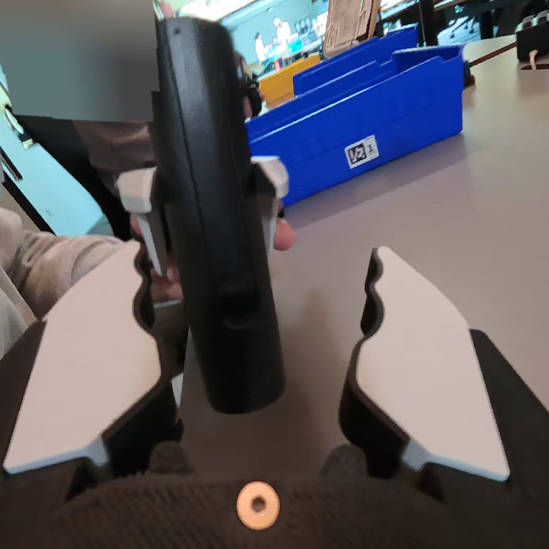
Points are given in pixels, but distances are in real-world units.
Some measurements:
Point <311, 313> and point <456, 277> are 110 mm apart.
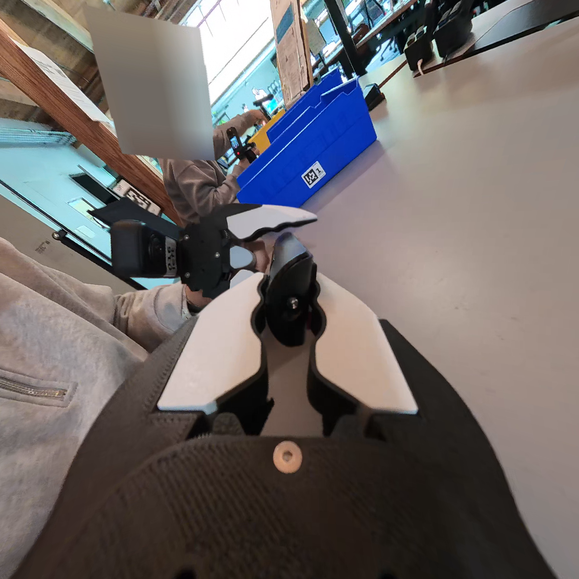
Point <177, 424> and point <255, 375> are 23 mm apart.
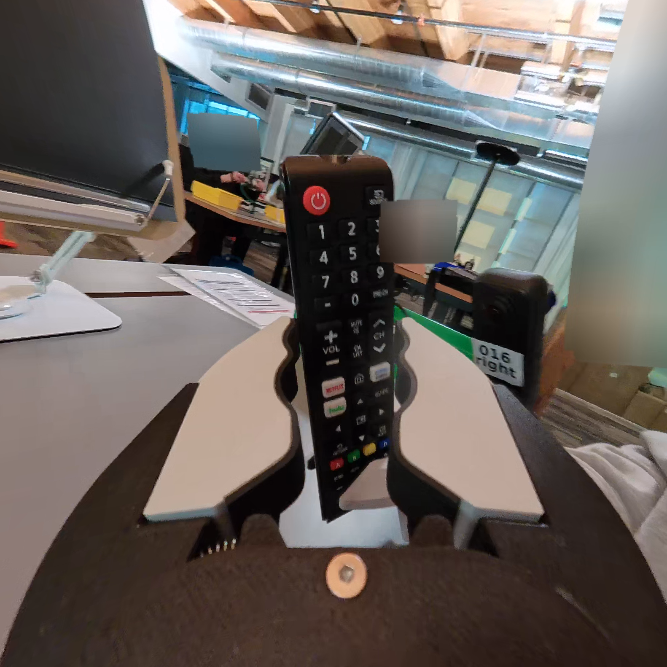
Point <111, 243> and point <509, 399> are 4029 mm apart.
